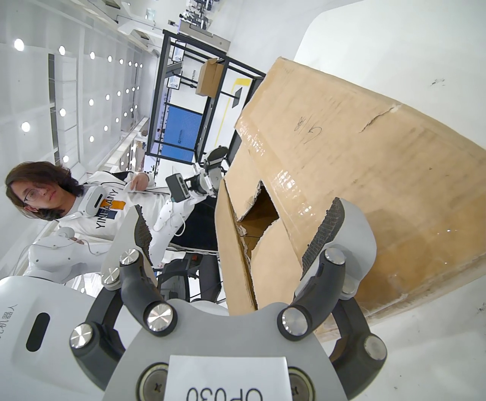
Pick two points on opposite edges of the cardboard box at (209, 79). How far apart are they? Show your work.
Physical span: about 23.2 cm
Opposite edges: (206, 95), (214, 58)
Apparent span = sqrt((214 - 206)^2 + (95 - 58)^2) = 38 px
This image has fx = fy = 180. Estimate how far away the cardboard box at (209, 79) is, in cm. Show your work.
Distance = focal length * physical span / apparent span = 180 * 23.2 / 38 = 109.9 cm
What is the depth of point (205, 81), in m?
1.196
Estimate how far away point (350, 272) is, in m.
0.081
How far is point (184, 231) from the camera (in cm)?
96.2
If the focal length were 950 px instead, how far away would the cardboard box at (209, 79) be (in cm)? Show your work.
Distance = focal length * physical span / apparent span = 950 * 23.2 / 38 = 580.0 cm
